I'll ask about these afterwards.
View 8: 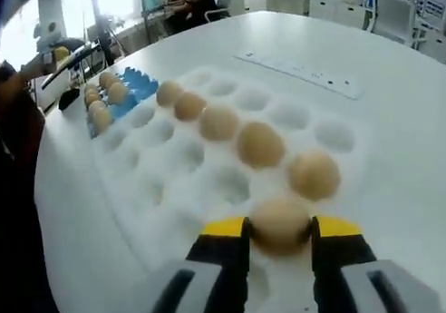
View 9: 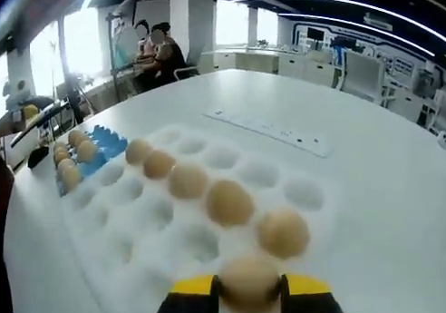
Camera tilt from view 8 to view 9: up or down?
up
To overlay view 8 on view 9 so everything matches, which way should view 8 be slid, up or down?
down
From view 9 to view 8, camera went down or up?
down
